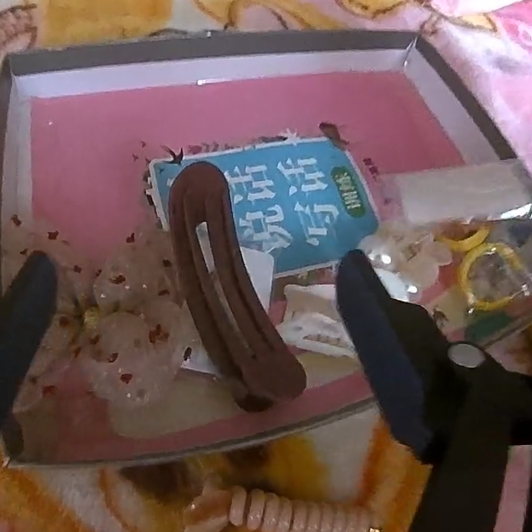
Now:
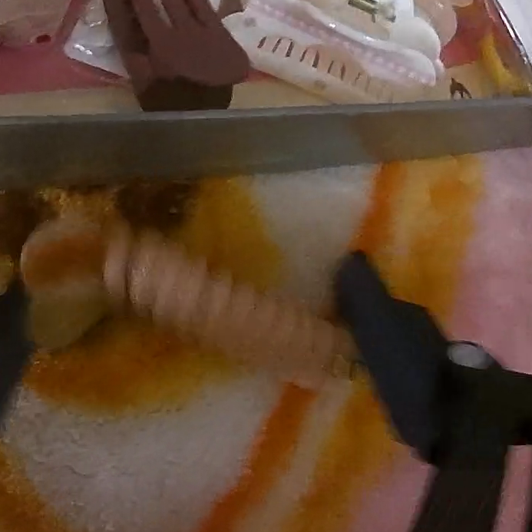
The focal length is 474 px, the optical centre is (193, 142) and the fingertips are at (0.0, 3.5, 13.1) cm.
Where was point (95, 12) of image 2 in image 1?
[188, 330]
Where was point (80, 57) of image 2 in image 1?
[184, 366]
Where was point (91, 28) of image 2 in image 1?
[189, 344]
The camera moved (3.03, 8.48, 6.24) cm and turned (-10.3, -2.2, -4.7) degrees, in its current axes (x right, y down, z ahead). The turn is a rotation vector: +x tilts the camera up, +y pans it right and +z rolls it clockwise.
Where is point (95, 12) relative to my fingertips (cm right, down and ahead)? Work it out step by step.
Match in image 1: (188, 330)
Lens distortion: too large to triangulate
Depth ≈ 14.0 cm
Right of the camera ≈ -3.0 cm
Down from the camera ≈ -4.0 cm
Offset = (right, down, depth) − fingertips = (-3.0, -4.0, 14.0) − (0.0, 3.5, 13.1) = (-3.0, -7.5, 0.9) cm
Between the fingers? no
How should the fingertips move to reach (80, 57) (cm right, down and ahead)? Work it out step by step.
Match in image 1: (184, 366)
Lens distortion: too large to triangulate
Depth ≈ 13.6 cm
Right of the camera ≈ -3.4 cm
Down from the camera ≈ -2.5 cm
Offset = (right, down, depth) − fingertips = (-3.4, -2.5, 13.6) − (0.0, 3.5, 13.1) = (-3.4, -6.0, 0.5) cm
Between the fingers? no
